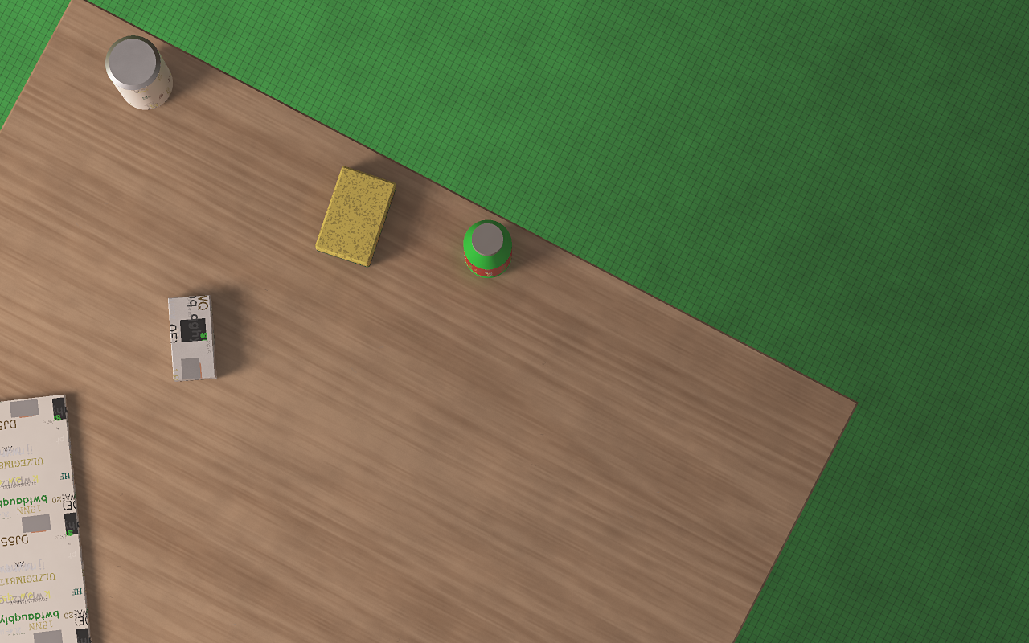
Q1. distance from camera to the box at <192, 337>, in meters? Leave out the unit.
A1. 3.51

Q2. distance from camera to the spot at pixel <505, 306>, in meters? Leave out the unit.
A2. 3.54

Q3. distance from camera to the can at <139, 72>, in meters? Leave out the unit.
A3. 3.42

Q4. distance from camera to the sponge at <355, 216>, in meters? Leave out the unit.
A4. 3.52

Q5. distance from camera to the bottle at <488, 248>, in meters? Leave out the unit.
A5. 3.40

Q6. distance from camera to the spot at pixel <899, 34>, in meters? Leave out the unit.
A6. 4.31

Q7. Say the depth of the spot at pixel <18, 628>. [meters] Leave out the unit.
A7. 3.50

